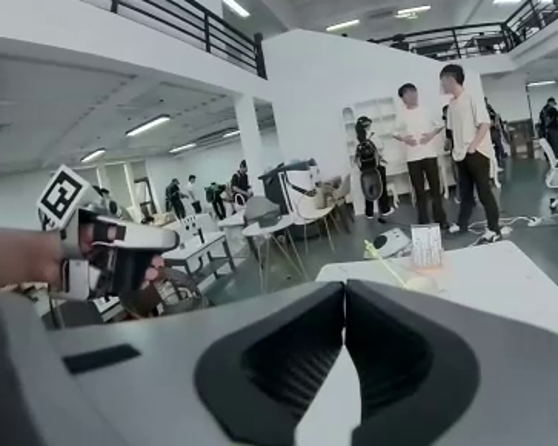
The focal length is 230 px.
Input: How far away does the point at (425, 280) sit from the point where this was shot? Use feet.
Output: Somewhere near 1.6 feet.
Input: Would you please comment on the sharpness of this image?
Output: Fairly soft and a little blurry.
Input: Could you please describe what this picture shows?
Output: A black gripper is in the foreground of a large white indoor space with tables, chairs and several people standing around, while a hand on the left holds a device with a black-and-white square marker.
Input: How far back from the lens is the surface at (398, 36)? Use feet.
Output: Looks like 12.9 feet.
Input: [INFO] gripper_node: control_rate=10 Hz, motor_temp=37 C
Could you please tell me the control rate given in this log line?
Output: The control rate is 10 Hz.
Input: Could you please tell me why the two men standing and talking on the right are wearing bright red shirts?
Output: Their shirts are actually white or cream.
